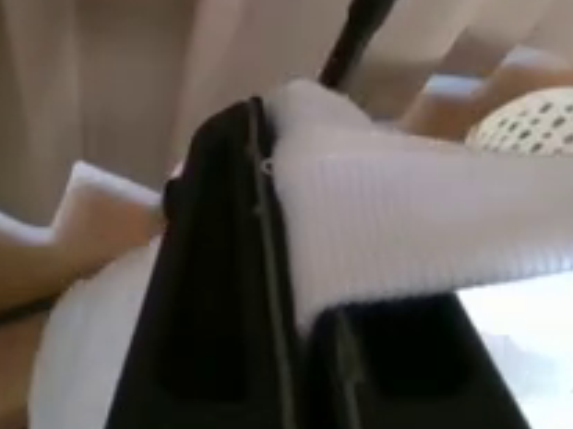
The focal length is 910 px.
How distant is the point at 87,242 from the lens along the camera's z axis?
1.337 metres

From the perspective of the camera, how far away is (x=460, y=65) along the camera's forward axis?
1443 millimetres

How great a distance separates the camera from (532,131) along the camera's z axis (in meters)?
1.313

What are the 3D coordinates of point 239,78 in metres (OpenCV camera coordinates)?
(-0.067, -0.182, 1.198)

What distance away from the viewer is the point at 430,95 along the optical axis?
153.1 cm

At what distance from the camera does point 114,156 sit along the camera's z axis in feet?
4.164

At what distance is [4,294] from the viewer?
4.196 feet

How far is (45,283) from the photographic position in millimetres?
1295

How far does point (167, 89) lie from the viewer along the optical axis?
107.2cm

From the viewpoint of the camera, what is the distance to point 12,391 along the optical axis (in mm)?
1222
